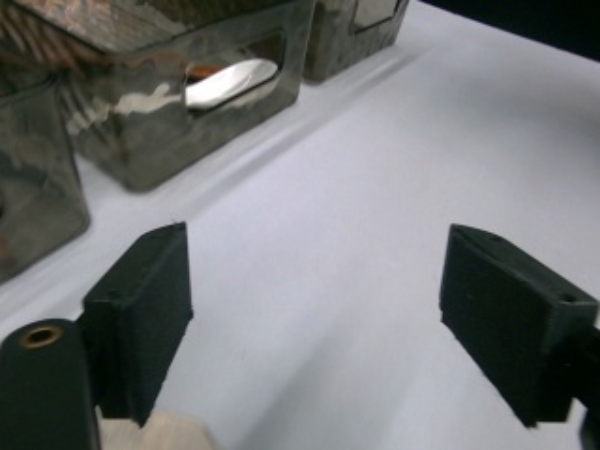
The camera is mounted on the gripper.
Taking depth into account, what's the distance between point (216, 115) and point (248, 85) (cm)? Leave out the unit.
5.4
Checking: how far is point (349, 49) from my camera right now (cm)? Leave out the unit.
33.3
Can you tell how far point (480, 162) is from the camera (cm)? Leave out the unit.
28.8
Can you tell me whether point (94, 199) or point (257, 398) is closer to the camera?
point (257, 398)
